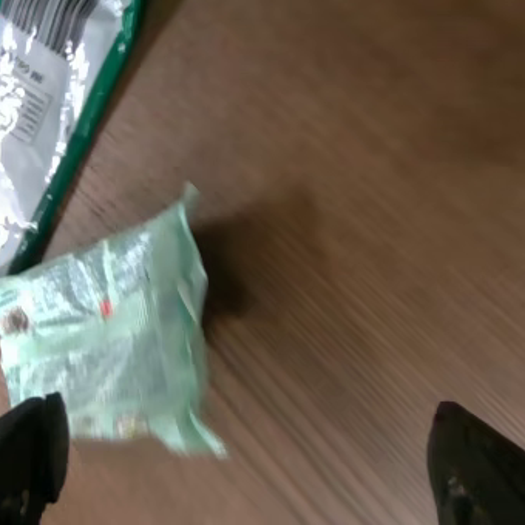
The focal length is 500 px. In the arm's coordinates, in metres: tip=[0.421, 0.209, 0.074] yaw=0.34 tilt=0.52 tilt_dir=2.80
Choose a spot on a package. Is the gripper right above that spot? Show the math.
Package: at (93, 317)
Spot straight below the gripper: (335, 324)
Offset right in the picture ≈ -0.076 m
Offset up in the picture ≈ 0.001 m
Picture right, in the arm's axes = (cos(yaw), sin(yaw)) = (cos(0.34), sin(0.34)) = (0.943, 0.333)
Picture up, in the arm's axes = (-sin(yaw), cos(yaw)) = (-0.333, 0.943)
Move = offset right × picture right + offset up × picture up = -0.076 × (0.943, 0.333) + 0.001 × (-0.333, 0.943) = (-0.072, -0.024) m
Target = tip + move = (0.421, 0.209) + (-0.072, -0.024) = (0.349, 0.185) m
Distance to move = √((-0.072)² + (-0.024)²) = 0.076 m
Lined up (within 0.02 m)? 0.076 ≥ 0.02, so no
